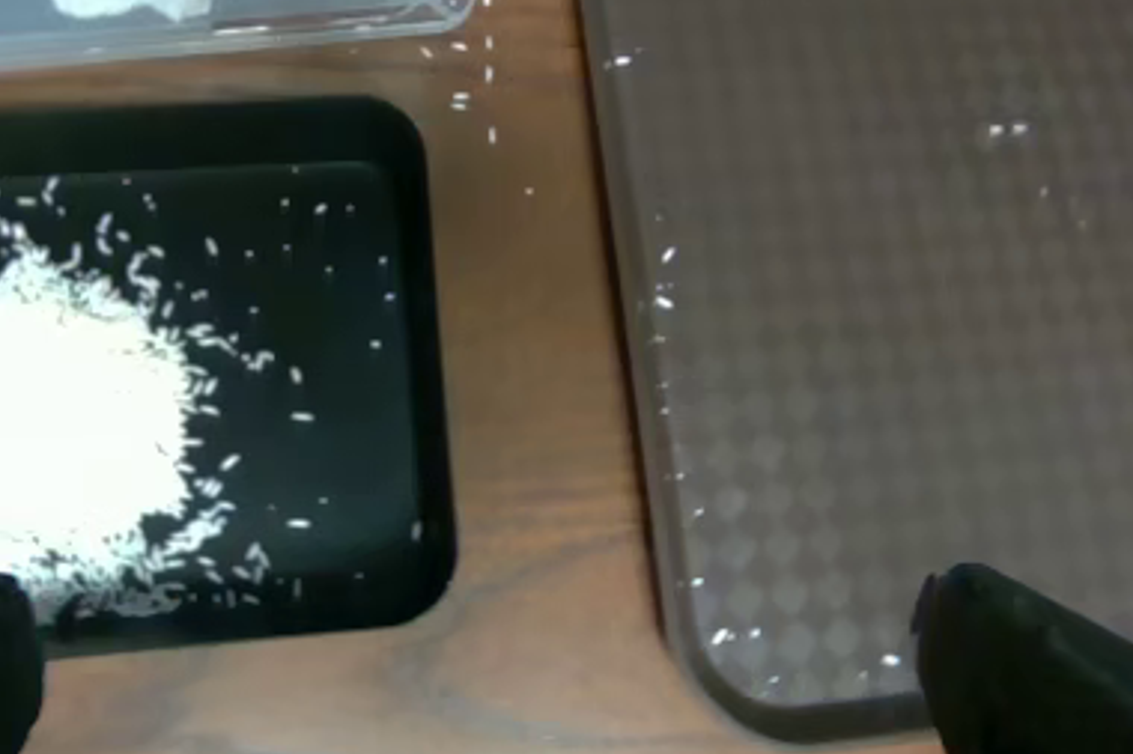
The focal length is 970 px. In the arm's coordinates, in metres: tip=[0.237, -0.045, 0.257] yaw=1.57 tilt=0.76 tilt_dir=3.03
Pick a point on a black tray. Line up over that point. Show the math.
Black tray: at (341, 469)
Where the gripper would land: (388, 589)
Error right in the image ≈ -0.019 m
Error up in the image ≈ 0.042 m
Image right, in the arm's axes = (cos(yaw), sin(yaw)) = (cos(1.57), sin(1.57)) = (0.001, 1.000)
Image up, in the arm's axes = (-sin(yaw), cos(yaw)) = (-1.000, 0.001)
Move = error right · image right + error up · image up = -0.019 · (0.001, 1.000) + 0.042 · (-1.000, 0.001) = (-0.042, -0.019) m
Target = tip + move = (0.237, -0.045) + (-0.042, -0.019) = (0.195, -0.064) m
Distance to move = √((-0.042)² + (-0.019)²) = 0.046 m
Lined up to begin with (within 0.02 m)? 0.046 ≥ 0.02, so no
